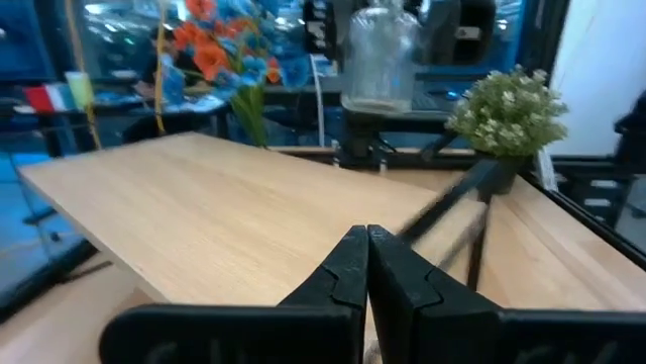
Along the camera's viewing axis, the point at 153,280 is 165mm out.
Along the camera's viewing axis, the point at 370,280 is 89mm out.
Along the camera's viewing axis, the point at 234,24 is 388mm out.
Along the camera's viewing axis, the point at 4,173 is 3041mm out.
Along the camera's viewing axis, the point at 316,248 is 186mm out.
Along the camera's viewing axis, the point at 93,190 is 277mm out.
